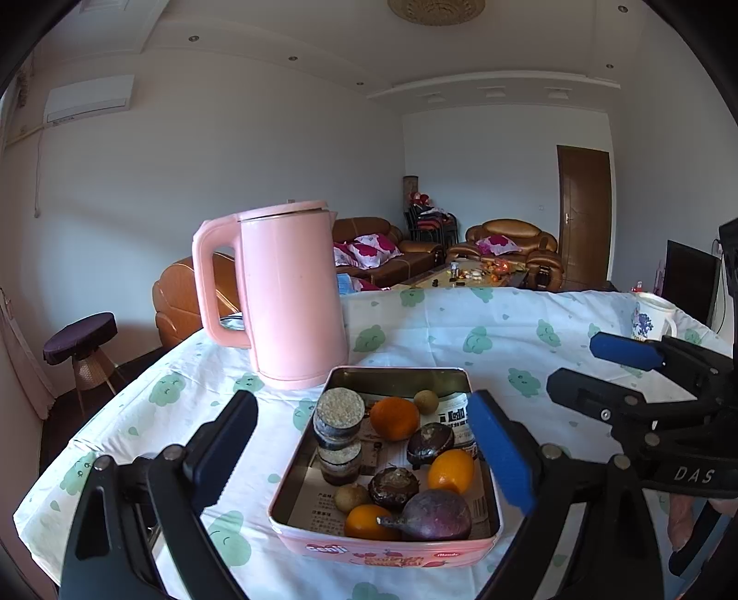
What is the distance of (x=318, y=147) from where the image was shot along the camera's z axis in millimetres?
2918

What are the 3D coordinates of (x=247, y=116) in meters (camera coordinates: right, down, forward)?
(-1.126, -1.984, 2.119)

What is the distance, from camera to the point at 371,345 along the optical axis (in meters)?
0.449

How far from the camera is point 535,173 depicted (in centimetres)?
324.5

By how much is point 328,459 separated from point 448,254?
3.618m

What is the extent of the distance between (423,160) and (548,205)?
7.210 ft

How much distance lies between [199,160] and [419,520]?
2725 mm

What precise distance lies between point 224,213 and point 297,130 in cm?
133.1

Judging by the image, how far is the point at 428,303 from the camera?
48.5cm

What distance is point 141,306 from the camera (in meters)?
1.770

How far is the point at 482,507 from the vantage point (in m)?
0.171

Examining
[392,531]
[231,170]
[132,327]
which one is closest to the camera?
[392,531]

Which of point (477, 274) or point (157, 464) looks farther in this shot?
point (477, 274)

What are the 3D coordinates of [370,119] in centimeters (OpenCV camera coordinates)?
(14.2, -296.3, 352.2)

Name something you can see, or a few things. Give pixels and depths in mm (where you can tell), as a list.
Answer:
- pink metal tin (323, 547): 134 mm
- white mug (653, 319)
- pink kettle (291, 296): 323 mm

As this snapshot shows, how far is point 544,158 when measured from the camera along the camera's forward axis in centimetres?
307.2

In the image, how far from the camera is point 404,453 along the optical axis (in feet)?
0.797

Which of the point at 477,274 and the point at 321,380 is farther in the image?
the point at 477,274
